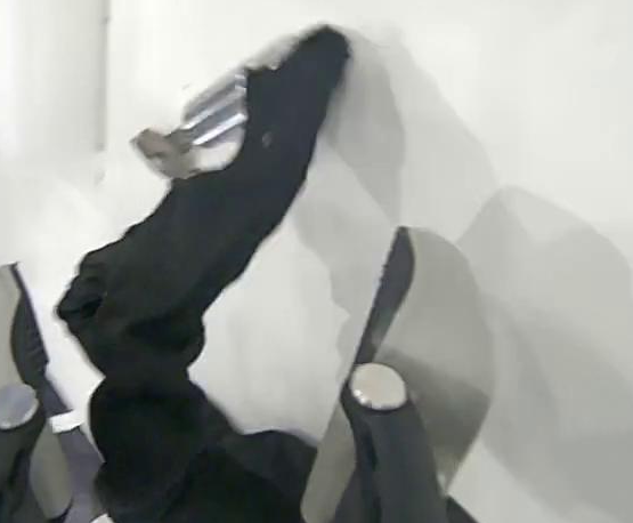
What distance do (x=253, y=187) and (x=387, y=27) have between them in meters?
0.056

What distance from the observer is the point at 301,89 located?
0.434 ft

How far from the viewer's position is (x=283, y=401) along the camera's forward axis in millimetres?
209

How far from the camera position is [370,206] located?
15.9 cm

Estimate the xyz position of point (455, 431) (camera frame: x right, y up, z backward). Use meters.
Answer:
(0.021, -0.027, -0.090)

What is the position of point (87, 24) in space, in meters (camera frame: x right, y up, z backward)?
(-0.103, 0.106, -0.231)

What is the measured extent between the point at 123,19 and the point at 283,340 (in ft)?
0.508

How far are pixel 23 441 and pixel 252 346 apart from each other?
0.475ft

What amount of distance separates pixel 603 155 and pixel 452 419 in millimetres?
63

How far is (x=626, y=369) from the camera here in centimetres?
12.2

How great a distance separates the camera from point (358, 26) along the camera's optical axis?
149 mm

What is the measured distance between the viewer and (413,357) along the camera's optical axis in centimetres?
9.2

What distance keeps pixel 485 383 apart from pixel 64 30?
0.226m

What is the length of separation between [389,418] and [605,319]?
0.212 feet

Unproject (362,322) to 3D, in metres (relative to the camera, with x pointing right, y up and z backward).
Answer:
(0.011, -0.020, -0.171)

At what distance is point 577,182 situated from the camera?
4.77 inches

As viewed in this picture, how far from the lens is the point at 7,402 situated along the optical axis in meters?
0.078

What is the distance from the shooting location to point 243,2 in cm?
17.6
